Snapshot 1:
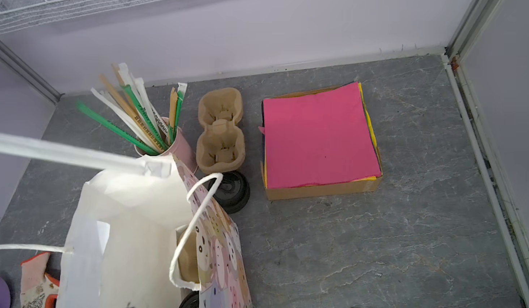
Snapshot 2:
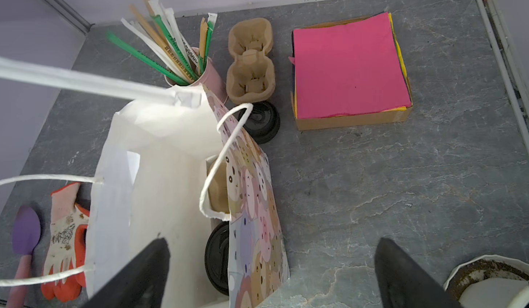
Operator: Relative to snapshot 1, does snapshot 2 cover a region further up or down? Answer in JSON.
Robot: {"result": "down"}
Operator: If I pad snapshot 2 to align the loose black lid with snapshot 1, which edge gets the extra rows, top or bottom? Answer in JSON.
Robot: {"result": "top"}
